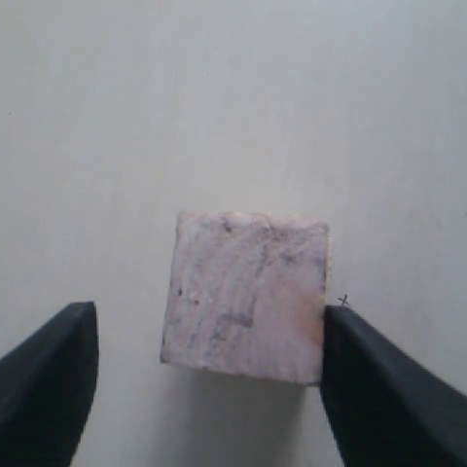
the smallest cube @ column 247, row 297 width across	4 centimeters
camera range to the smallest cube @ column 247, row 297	12 centimeters
